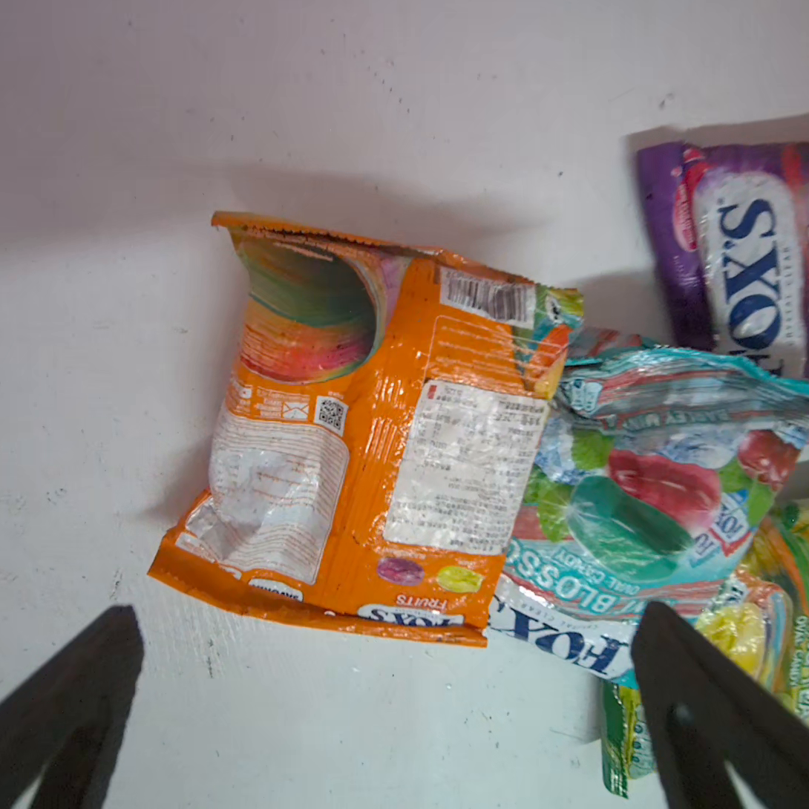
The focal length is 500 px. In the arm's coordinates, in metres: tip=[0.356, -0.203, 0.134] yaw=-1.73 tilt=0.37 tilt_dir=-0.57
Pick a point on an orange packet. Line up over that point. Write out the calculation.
Orange packet: at (400, 361)
Spot straight below the gripper: (336, 482)
Offset right in the picture ≈ 0.019 m
Offset up in the picture ≈ 0.040 m
Picture right, in the arm's axes = (cos(yaw), sin(yaw)) = (cos(-1.73), sin(-1.73)) = (-0.159, -0.987)
Picture up, in the arm's axes = (-sin(yaw), cos(yaw)) = (0.987, -0.159)
Move = offset right × picture right + offset up × picture up = 0.019 × (-0.159, -0.987) + 0.040 × (0.987, -0.159) = (0.036, -0.025) m
Target = tip + move = (0.356, -0.203) + (0.036, -0.025) = (0.392, -0.228) m
Length of the move = √(0.036² + (-0.025)²) = 0.044 m
Lined up already (within 0.02 m)? 0.044 ≥ 0.02, so no
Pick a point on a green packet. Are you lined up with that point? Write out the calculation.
Green packet: at (791, 618)
Spot straight below the gripper: (336, 482)
Offset right in the picture ≈ 0.214 m
Offset up in the picture ≈ -0.081 m
Picture right, in the arm's axes = (cos(yaw), sin(yaw)) = (cos(-1.73), sin(-1.73)) = (-0.159, -0.987)
Picture up, in the arm's axes = (-sin(yaw), cos(yaw)) = (0.987, -0.159)
Move = offset right × picture right + offset up × picture up = 0.214 × (-0.159, -0.987) + (-0.081) × (0.987, -0.159) = (-0.114, -0.198) m
Target = tip + move = (0.356, -0.203) + (-0.114, -0.198) = (0.242, -0.401) m
Length of the move = √((-0.114)² + (-0.198)²) = 0.228 m
Lined up (within 0.02 m)? 0.228 ≥ 0.02, so no
